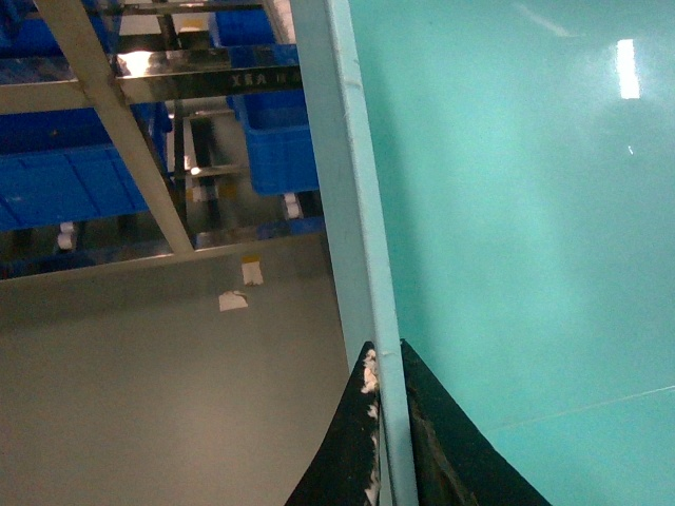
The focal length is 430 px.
Operator: How much distance separates the camera from the slanted steel post located at (116, 127)? In inches, please.
Robot: 19.3 inches.
Operator: what is distance of the point at (548, 459) to the camera
In inches, please.
Robot: 6.8 inches.
Operator: Check which of the point at (583, 428) and the point at (653, 97) is farther from the camera.
Robot: The point at (653, 97).
Operator: Work out how far the slanted steel post located at (116, 127) is from the point at (341, 70). In inches, please.
Robot: 19.9 inches.
Operator: How far back from the lens is the point at (476, 473)? In inches, please.
Robot: 2.5 inches.
